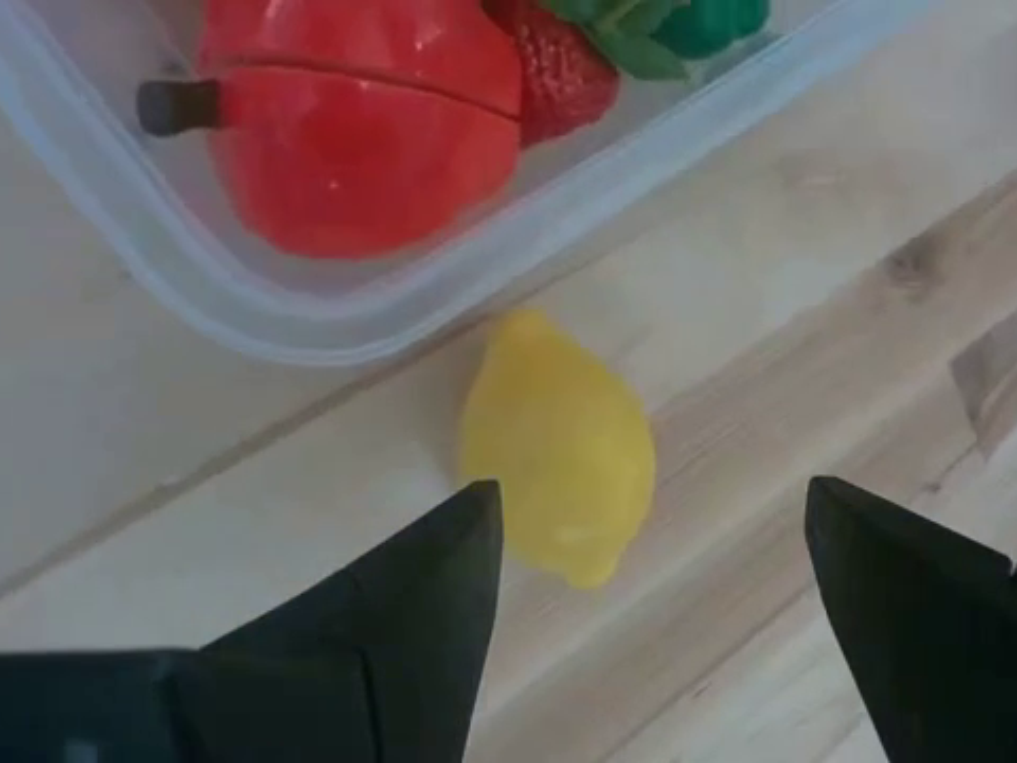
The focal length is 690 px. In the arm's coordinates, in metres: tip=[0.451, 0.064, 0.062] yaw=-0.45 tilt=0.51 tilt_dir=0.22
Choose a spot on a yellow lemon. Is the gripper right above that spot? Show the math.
Yellow lemon: at (558, 441)
Where the gripper would land: (578, 470)
Gap right in the picture ~ -0.004 m
Gap up in the picture ~ 0.006 m
Picture right, in the arm's axes = (cos(yaw), sin(yaw)) = (cos(-0.45), sin(-0.45)) = (0.900, -0.435)
Picture up, in the arm's axes = (-sin(yaw), cos(yaw)) = (0.435, 0.900)
Move = gap right * picture right + gap up * picture up = -0.004 * (0.900, -0.435) + 0.006 * (0.435, 0.900) = (-0.001, 0.007) m
Goal = tip + move = (0.451, 0.064) + (-0.001, 0.007) = (0.450, 0.071) m
Length of the move = sqrt((-0.001)**2 + 0.007**2) = 0.007 m
Lined up (within 0.02 m)? 0.007 < 0.02, so yes
